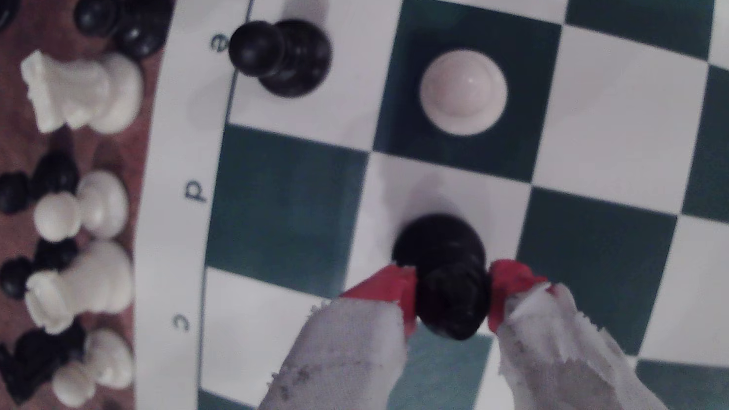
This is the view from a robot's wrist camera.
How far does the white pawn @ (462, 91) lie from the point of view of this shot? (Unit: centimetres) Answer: Approximately 12.8 cm.
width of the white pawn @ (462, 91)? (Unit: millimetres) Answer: 19 mm wide.
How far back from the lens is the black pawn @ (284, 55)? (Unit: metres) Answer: Somewhere near 0.115 m.
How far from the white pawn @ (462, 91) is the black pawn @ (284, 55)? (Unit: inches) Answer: ~1.5 in
